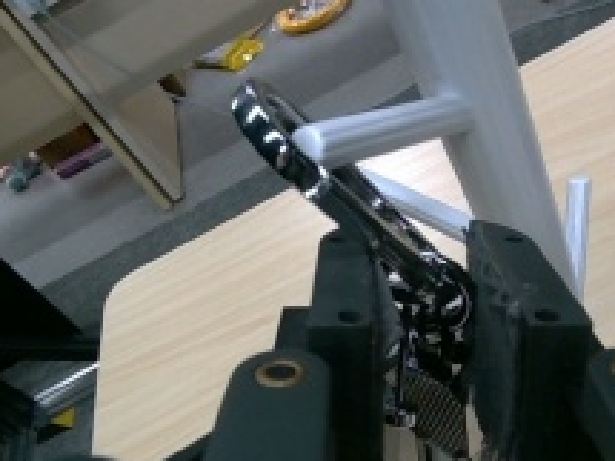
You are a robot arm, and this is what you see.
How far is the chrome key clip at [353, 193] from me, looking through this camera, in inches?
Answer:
about 3.6 inches
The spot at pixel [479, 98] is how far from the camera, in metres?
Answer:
about 0.119 metres
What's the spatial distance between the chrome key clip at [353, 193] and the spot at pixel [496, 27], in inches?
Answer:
about 2.0 inches
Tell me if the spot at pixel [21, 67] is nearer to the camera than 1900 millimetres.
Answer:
yes
